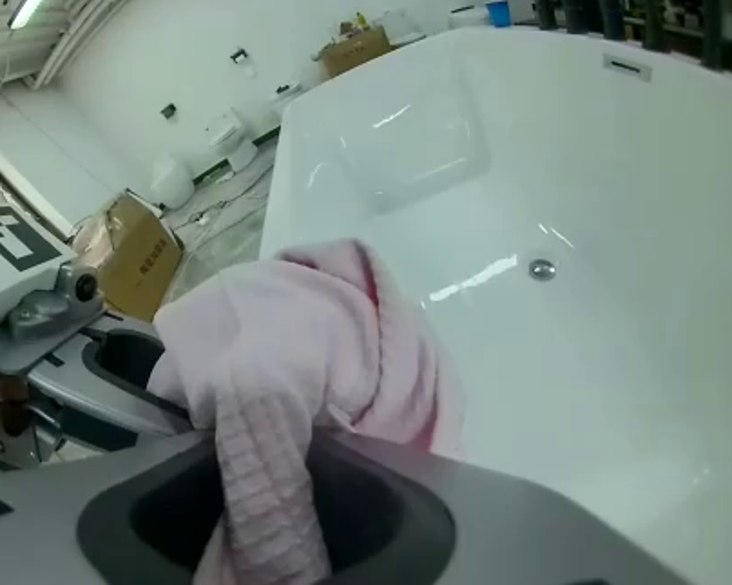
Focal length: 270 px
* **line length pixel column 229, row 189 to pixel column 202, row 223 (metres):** 0.55
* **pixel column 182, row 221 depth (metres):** 2.26
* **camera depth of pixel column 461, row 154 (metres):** 0.94
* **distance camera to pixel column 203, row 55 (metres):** 2.09
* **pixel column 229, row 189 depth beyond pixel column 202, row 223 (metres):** 0.34
